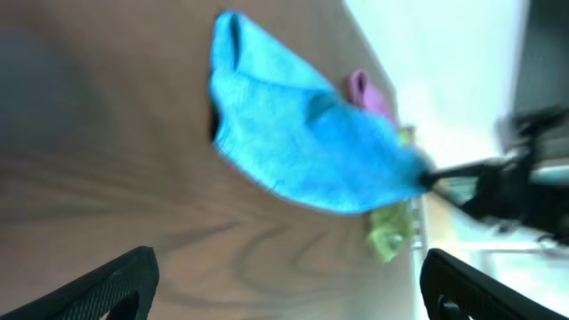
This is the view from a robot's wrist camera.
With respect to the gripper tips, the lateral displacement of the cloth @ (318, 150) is 0.041 m right.
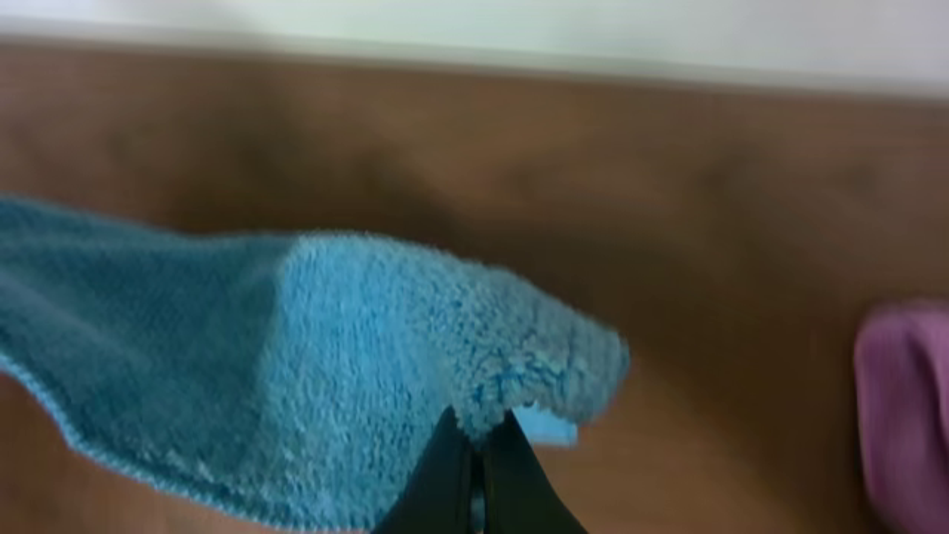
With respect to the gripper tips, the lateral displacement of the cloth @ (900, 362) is 0.232 m right.
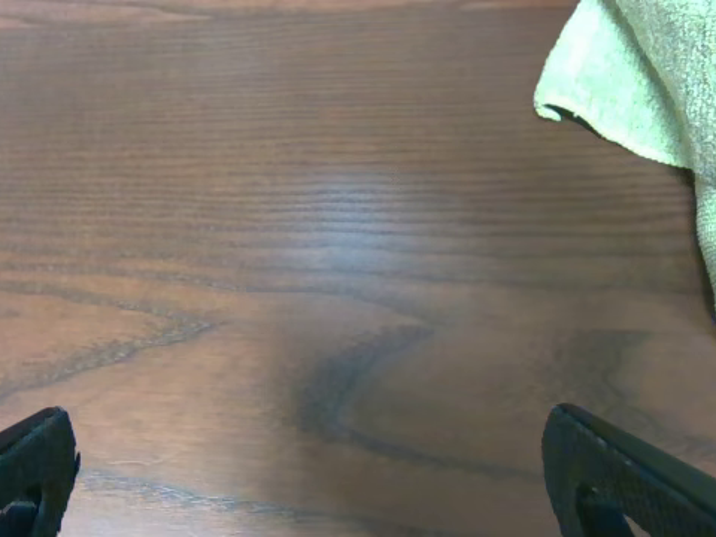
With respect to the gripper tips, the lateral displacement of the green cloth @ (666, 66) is 0.139 m right.
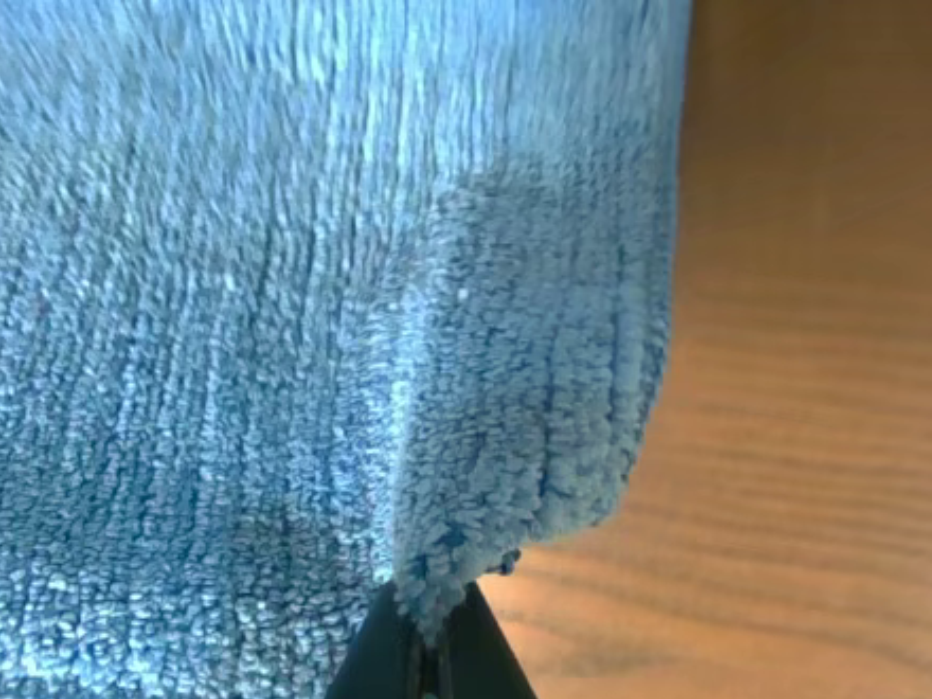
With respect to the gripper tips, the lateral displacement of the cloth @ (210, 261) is 0.047 m left.
